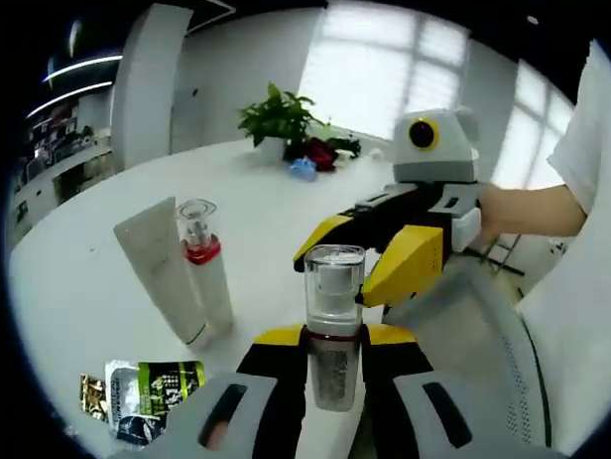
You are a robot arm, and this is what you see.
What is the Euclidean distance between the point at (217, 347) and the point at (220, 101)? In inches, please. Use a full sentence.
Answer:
The distance from the point at (217, 347) to the point at (220, 101) is 114.4 inches.
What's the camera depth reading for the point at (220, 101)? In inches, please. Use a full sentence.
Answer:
The point at (220, 101) appears at a camera distance of 88.0 inches.
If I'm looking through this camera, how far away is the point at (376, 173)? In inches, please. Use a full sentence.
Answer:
The point at (376, 173) appears at a camera distance of 44.7 inches.
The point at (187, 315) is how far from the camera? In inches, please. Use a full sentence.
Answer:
The z-distance from the camera to the point at (187, 315) is 7.0 inches.
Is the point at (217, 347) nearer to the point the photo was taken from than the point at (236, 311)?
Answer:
yes
